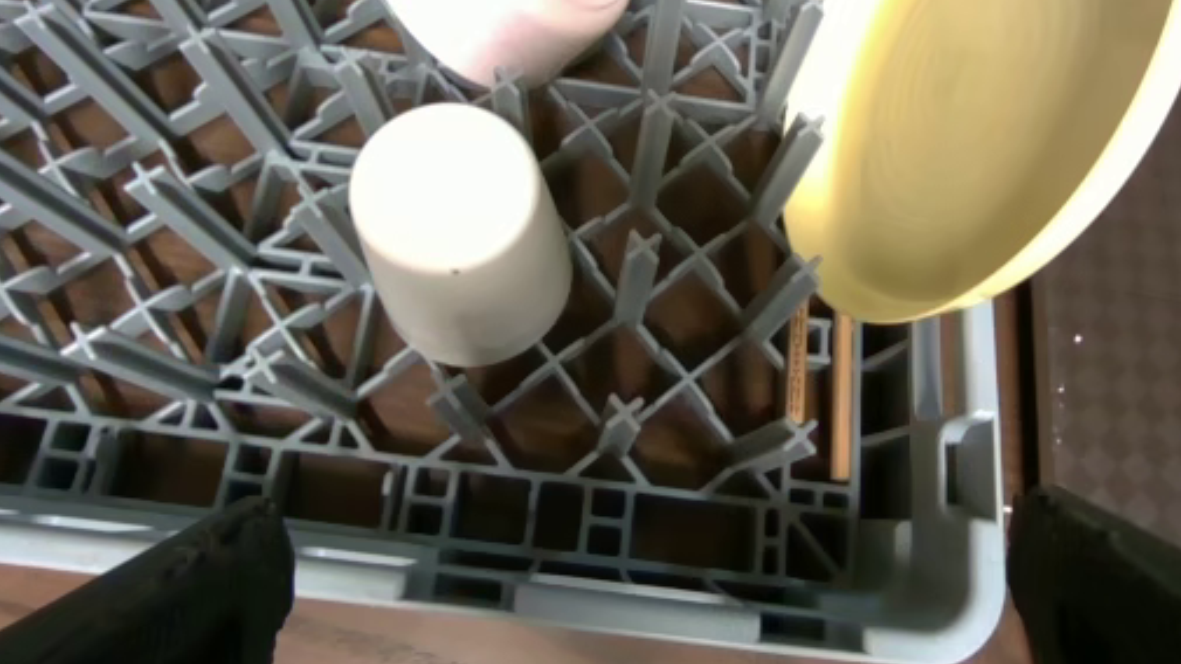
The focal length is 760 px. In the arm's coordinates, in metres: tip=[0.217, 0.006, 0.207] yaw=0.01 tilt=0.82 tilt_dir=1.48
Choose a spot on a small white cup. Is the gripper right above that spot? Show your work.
Small white cup: at (452, 202)
Spot straight below the gripper: (581, 542)
Error right in the picture ≈ -0.044 m
Error up in the picture ≈ 0.094 m
Picture right, in the arm's axes = (cos(yaw), sin(yaw)) = (cos(0.01), sin(0.01)) = (1.000, 0.010)
Picture up, in the arm's axes = (-sin(yaw), cos(yaw)) = (-0.010, 1.000)
Move = error right × picture right + error up × picture up = -0.044 × (1.000, 0.010) + 0.094 × (-0.010, 1.000) = (-0.045, 0.094) m
New position = tip + move = (0.217, 0.006) + (-0.045, 0.094) = (0.172, 0.100) m
Length of the move = √((-0.045)² + 0.094²) = 0.104 m
Lined up (within 0.02 m)? 0.104 ≥ 0.02, so no
